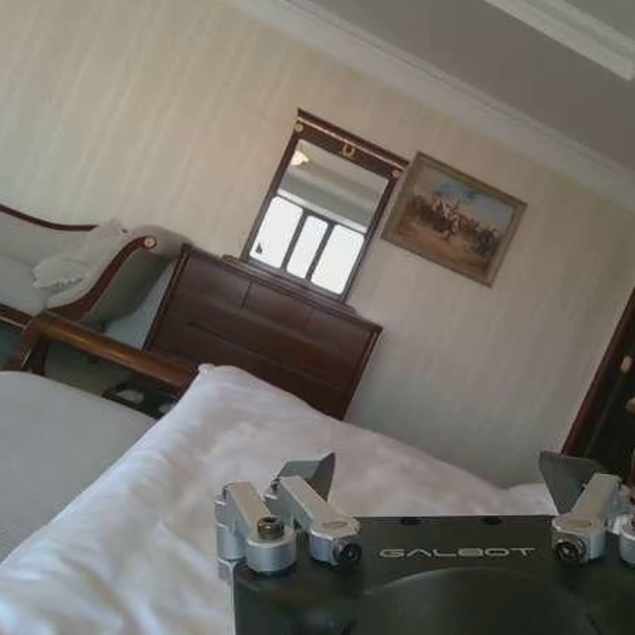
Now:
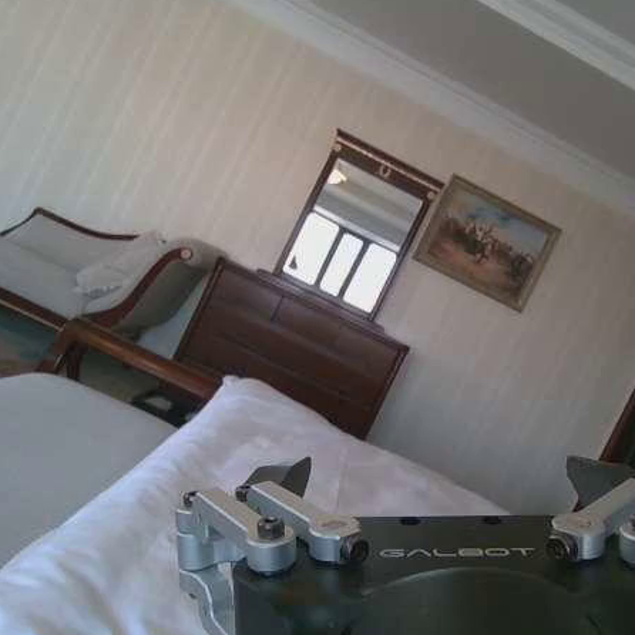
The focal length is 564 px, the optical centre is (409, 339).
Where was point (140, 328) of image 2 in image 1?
[105, 320]
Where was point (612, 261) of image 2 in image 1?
[577, 233]
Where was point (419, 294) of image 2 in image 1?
[388, 273]
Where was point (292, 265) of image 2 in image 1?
[258, 250]
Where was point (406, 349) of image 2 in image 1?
[379, 329]
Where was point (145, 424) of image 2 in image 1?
[122, 416]
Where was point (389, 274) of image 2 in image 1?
[358, 254]
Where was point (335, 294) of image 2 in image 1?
[302, 276]
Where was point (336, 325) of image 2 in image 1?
[307, 308]
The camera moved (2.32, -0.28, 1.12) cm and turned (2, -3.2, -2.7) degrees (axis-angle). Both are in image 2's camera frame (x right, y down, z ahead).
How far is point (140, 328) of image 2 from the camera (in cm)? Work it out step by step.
Match in image 1: (105, 320)
Lens distortion: small
Without the rotation = (105, 320) rotated by (-2, 3.2, 2.7) degrees = (145, 327)
Disparity in x = 145 - 140 = 5 px, too small to triangulate
Depth by eye ≈ 307.8 cm
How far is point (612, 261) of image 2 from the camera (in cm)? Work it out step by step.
Match in image 1: (577, 233)
Lens distortion: small
Without the rotation = (577, 233) rotated by (-2, 3.2, 2.7) degrees = (615, 260)
Disparity in x = 615 - 612 = 3 px, too small to triangulate
Depth by eye ≈ 376.4 cm
